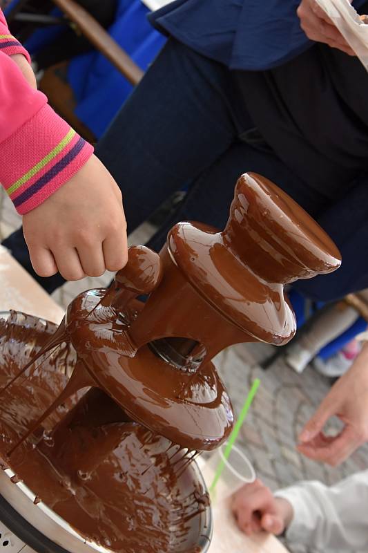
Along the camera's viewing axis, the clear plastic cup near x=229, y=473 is 0.93 m out.
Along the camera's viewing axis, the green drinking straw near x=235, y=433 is 0.91 m out.
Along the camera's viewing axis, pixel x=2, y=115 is 0.58 m out.
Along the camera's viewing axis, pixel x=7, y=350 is 0.67 m out.
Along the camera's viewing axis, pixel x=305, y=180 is 0.98 m out.
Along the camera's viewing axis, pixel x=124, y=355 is 0.59 m out.
